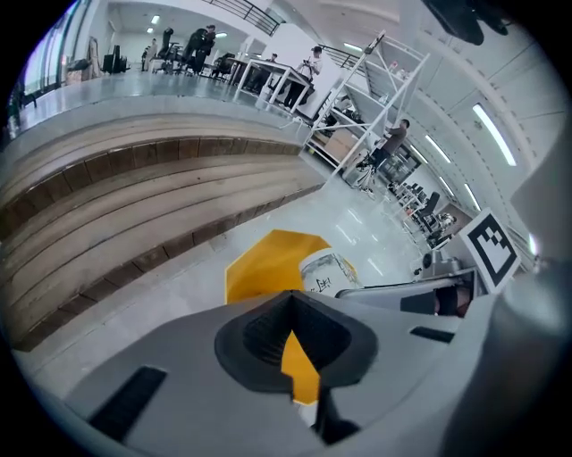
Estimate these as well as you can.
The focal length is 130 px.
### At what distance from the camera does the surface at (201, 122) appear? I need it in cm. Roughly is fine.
49 cm

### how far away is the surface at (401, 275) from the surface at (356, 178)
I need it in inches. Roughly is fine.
51 in

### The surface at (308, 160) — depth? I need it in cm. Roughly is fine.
153 cm

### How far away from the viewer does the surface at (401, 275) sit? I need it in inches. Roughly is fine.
39 in

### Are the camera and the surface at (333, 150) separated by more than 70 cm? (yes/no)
Yes

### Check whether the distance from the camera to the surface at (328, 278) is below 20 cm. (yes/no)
Yes

